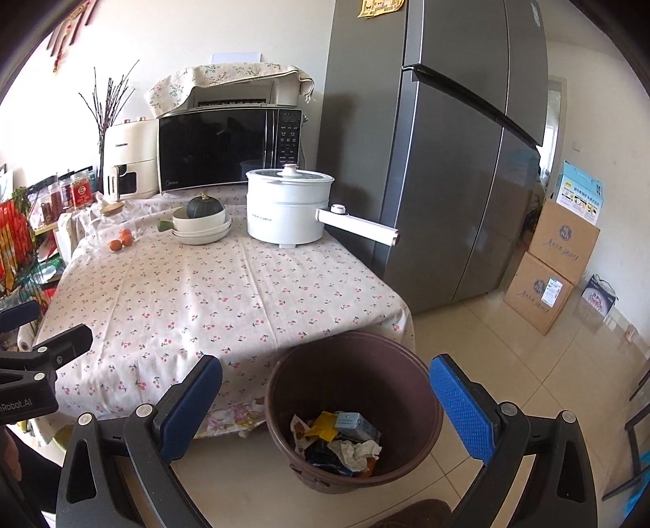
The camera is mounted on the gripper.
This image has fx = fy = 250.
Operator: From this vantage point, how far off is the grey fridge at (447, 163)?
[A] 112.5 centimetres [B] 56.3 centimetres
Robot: [B]
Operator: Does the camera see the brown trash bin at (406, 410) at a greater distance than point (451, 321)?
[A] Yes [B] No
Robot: [B]
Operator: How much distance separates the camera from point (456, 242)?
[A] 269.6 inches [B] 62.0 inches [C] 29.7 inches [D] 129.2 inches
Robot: [C]
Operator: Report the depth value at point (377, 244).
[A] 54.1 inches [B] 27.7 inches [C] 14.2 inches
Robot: [B]
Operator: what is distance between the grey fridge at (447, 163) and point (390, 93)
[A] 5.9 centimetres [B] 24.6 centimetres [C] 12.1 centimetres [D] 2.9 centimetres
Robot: [B]
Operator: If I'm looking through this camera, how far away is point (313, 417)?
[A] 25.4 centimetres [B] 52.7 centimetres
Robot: [B]
